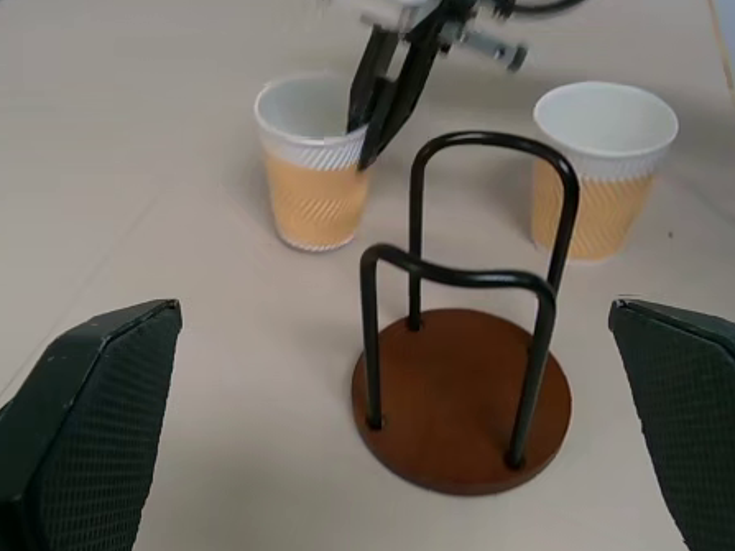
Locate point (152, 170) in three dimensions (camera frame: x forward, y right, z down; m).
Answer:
(0.487, -0.165, -0.081)

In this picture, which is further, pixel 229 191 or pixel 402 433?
pixel 229 191

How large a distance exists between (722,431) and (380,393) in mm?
226

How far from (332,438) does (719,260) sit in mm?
248

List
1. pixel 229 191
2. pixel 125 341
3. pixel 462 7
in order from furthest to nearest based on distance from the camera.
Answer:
pixel 229 191, pixel 462 7, pixel 125 341

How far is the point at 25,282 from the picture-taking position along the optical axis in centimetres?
40.6

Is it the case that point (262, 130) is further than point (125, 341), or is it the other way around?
point (262, 130)

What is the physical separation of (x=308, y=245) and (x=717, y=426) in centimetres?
33.5

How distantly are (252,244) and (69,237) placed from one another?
133 millimetres

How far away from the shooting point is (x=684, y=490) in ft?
0.280

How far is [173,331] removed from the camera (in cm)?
10.0

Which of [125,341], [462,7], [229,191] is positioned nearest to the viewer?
[125,341]

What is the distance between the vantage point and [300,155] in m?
0.351

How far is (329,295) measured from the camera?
15.07 inches

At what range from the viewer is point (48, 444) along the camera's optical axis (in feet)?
0.198

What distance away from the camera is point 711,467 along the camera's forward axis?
0.079 metres

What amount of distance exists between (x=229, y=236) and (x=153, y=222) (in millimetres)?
59

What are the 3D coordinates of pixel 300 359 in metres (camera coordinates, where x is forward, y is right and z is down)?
(0.350, -0.037, 0.045)

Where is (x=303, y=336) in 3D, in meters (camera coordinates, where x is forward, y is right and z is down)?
(0.362, -0.036, 0.034)

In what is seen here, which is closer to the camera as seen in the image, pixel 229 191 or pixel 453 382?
pixel 453 382

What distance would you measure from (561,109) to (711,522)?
334 millimetres

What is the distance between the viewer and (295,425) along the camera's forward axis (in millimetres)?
321

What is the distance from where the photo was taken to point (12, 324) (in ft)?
1.246
